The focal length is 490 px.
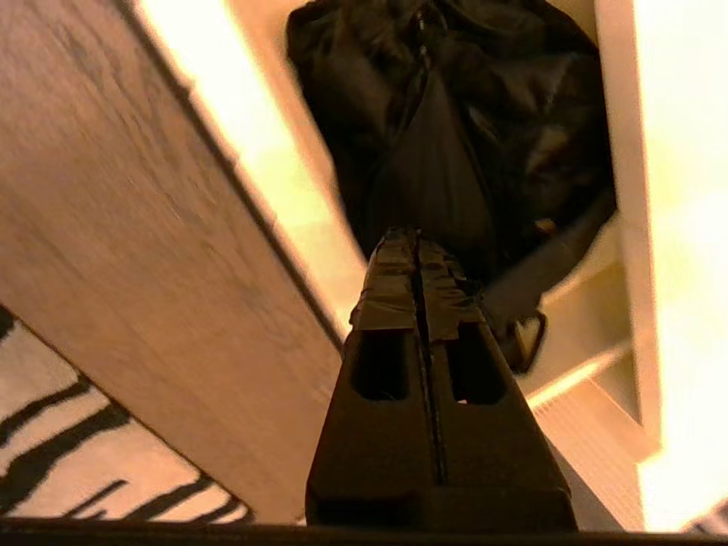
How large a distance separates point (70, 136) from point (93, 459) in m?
0.437

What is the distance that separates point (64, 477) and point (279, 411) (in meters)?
0.299

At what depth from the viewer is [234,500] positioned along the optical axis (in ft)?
2.604

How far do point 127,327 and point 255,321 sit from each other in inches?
6.16

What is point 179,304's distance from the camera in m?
0.604

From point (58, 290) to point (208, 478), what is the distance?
37.6 centimetres

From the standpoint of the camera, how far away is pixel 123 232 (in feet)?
1.780

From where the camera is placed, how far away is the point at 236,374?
68.2cm

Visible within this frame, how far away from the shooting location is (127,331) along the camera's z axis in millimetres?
597

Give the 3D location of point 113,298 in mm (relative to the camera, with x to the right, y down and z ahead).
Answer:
(-295, 30, 573)

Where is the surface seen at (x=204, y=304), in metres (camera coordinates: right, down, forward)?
(-0.201, 0.039, 0.615)

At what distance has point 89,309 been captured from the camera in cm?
57.0

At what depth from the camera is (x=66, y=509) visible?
0.686 meters

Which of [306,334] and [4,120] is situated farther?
[306,334]

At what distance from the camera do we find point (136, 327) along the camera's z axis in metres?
0.599

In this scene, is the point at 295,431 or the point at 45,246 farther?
the point at 295,431
